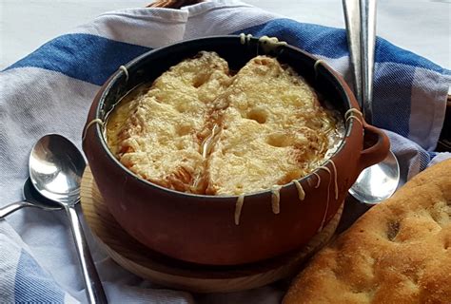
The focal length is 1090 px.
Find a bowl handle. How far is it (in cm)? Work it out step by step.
Location: (373, 146)
Edge pixels: (359, 173), (378, 128)
Size in pixels = sqrt((378 - 359)**2 + (173 - 128)**2) = 49 px
Real size ~ 3.3 cm
Distance from the camera = focal length * real size / size in pixels = 1090 * 3.3 / 49 = 73.4 cm
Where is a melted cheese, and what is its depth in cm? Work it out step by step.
Location: (223, 128)
Edge pixels: (107, 130), (343, 126)
Size in pixels = sqrt((343 - 107)**2 + (130 - 126)**2) = 236 px
Real size ~ 15.8 cm
Distance from the camera = focal length * real size / size in pixels = 1090 * 15.8 / 236 = 73.0 cm
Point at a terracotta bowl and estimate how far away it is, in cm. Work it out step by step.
Location: (211, 213)
Edge pixels: (97, 179), (385, 153)
Size in pixels = sqrt((385 - 97)**2 + (179 - 153)**2) = 289 px
Real size ~ 18.4 cm
Distance from the camera = focal length * real size / size in pixels = 1090 * 18.4 / 289 = 69.4 cm
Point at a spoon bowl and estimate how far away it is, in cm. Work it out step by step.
Location: (57, 169)
Edge pixels: (47, 135), (67, 203)
Size in pixels = sqrt((67 - 47)**2 + (203 - 135)**2) = 71 px
Real size ~ 5.3 cm
Distance from the camera = focal length * real size / size in pixels = 1090 * 5.3 / 71 = 81.4 cm
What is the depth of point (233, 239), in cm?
67.8
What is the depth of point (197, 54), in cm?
78.7
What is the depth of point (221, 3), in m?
0.93
